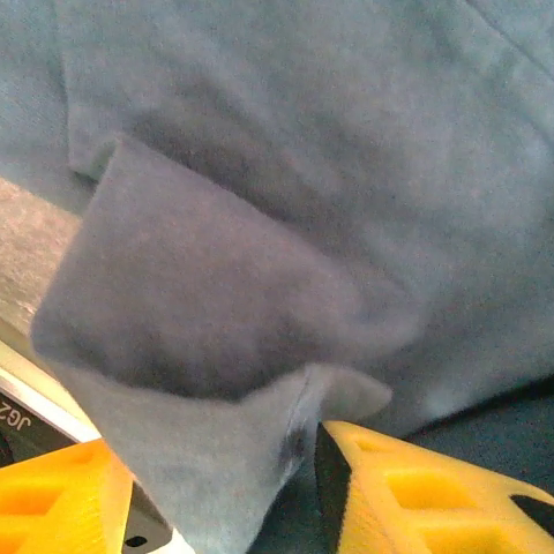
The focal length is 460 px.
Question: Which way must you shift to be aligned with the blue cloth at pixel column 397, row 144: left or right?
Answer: right

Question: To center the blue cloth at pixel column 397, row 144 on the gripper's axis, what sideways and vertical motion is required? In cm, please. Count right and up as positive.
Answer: (3.8, 5.5)

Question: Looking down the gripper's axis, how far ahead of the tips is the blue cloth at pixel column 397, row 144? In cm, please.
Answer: 3.3

